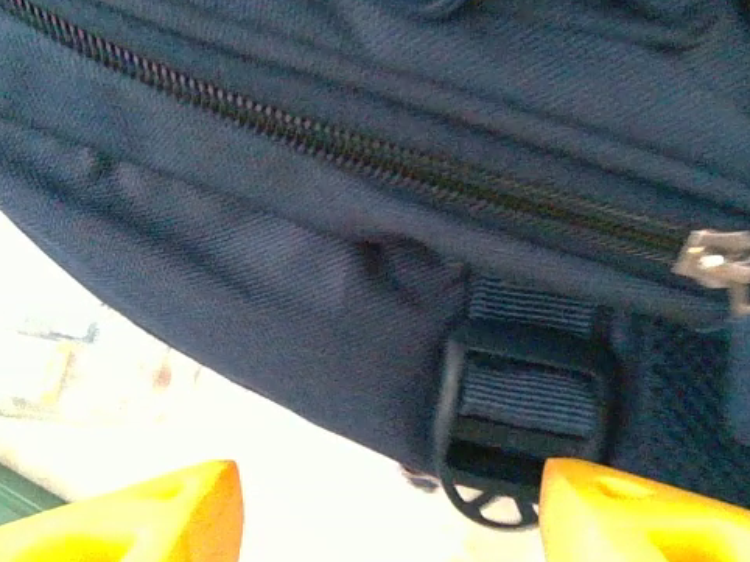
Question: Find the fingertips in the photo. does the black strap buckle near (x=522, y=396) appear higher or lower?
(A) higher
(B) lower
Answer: A

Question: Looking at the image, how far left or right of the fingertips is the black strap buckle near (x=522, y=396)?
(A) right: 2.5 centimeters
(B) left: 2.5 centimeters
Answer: A

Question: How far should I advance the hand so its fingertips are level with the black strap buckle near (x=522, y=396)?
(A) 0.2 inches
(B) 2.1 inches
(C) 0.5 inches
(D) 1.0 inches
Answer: D

